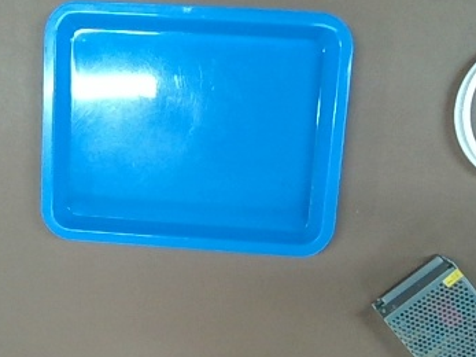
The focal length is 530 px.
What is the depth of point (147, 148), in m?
0.620
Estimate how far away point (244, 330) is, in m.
0.651
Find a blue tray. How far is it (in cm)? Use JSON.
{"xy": [192, 121], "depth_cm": 61.3}
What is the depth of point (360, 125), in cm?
60.5
